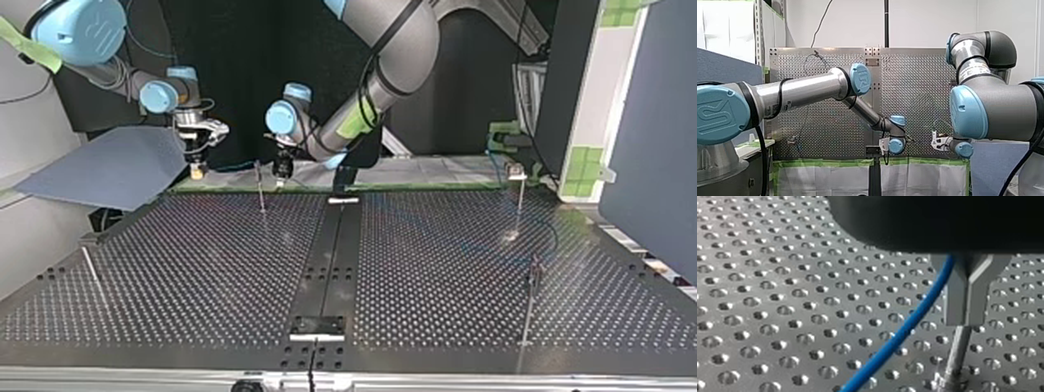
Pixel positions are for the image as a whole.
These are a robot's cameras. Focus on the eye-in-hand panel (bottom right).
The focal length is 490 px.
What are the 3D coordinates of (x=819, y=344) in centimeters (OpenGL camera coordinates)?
(-2.6, -2.7, -26.2)

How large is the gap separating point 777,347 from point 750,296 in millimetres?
46

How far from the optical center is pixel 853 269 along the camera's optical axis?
33.5cm

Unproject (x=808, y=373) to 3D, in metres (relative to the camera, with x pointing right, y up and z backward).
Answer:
(-0.030, -0.039, -0.243)

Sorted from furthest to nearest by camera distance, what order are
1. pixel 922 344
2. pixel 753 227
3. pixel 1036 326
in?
pixel 753 227, pixel 1036 326, pixel 922 344

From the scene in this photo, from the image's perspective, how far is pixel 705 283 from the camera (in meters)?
0.300

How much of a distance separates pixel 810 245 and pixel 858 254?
0.036m

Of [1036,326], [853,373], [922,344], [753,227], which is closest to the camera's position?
[853,373]

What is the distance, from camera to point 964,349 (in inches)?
9.30

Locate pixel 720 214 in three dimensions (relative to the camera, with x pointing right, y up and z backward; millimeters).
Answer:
(-111, 59, -381)

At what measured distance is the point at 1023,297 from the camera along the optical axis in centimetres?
32.9

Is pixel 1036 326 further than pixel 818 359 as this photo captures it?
Yes

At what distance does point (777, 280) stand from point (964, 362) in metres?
0.127

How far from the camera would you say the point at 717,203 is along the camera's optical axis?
1.304ft

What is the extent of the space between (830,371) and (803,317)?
4.5 cm

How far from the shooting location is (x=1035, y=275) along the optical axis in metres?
0.358

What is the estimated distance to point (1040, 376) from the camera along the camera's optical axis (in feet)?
0.845

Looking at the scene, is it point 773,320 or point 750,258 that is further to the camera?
point 750,258

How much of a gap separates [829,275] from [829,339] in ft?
0.234

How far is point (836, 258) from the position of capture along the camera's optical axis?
345mm

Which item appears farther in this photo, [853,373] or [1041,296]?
[1041,296]

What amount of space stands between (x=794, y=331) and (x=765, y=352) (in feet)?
0.073

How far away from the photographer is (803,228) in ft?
1.239
